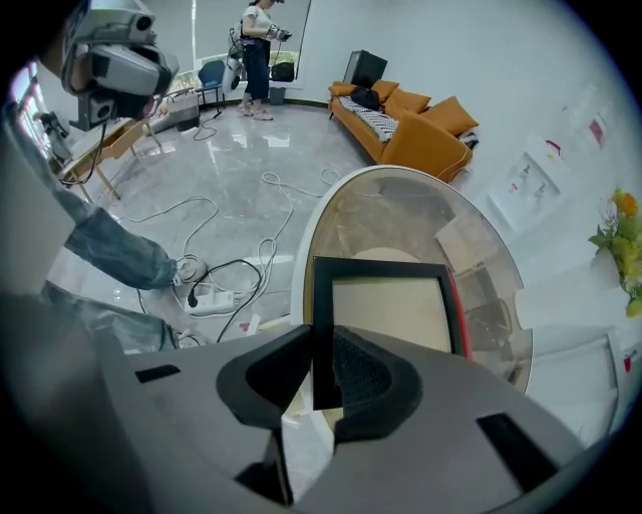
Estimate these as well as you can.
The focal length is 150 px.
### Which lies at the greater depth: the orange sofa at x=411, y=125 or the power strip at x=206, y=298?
The orange sofa is farther.

